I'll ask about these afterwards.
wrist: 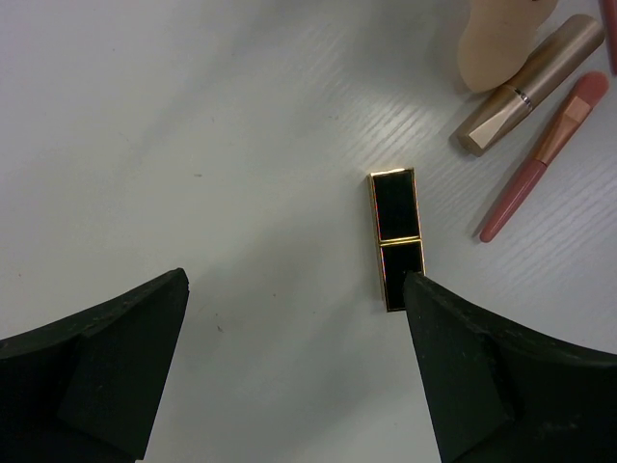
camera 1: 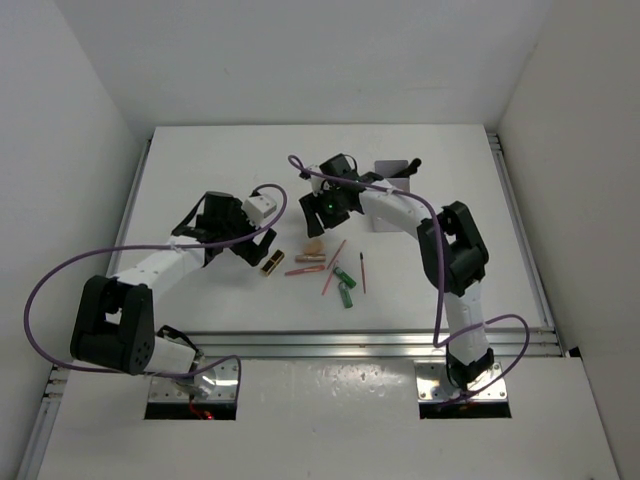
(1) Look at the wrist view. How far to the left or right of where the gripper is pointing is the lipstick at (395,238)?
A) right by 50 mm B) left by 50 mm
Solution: A
